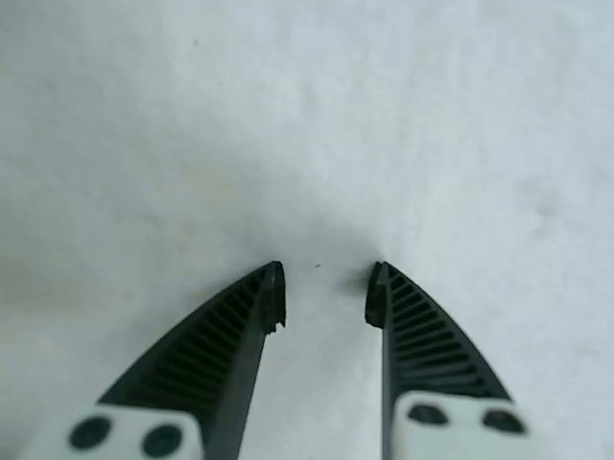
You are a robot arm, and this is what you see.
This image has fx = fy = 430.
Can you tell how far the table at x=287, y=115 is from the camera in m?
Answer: The estimated depth of the table at x=287, y=115 from the camera is 0.113 m.
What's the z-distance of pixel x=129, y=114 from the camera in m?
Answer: The estimated depth of pixel x=129, y=114 from the camera is 0.109 m.
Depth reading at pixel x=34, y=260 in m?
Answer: Pixel x=34, y=260 lies at roughly 0.117 m from the camera.
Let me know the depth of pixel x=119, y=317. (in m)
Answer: Pixel x=119, y=317 sits 0.123 m from the camera.
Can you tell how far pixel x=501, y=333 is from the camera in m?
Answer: From where the picture was taken, pixel x=501, y=333 is about 0.138 m away.
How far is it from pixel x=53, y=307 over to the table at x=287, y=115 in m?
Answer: Pixel x=53, y=307 and the table at x=287, y=115 are 0.084 m apart.
